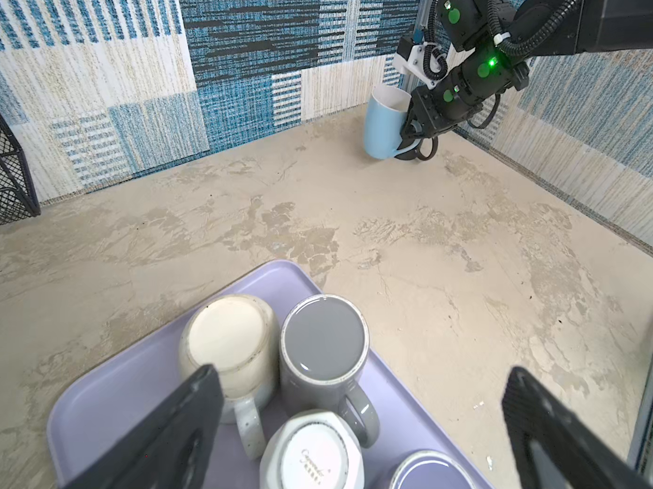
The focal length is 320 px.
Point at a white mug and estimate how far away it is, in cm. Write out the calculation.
Pixel: (313, 454)
Endpoints: (265, 452), (360, 452)
Size in the image = 360 − 265 = 95 px
Real size ≈ 6.6 cm
Distance = focal length × real size / size in the image = 320 × 6.6 / 95 = 22.2 cm
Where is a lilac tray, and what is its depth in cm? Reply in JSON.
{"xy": [107, 402], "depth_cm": 30.4}
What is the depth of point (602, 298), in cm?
50.2
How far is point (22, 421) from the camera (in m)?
0.287
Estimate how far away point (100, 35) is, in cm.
41.6
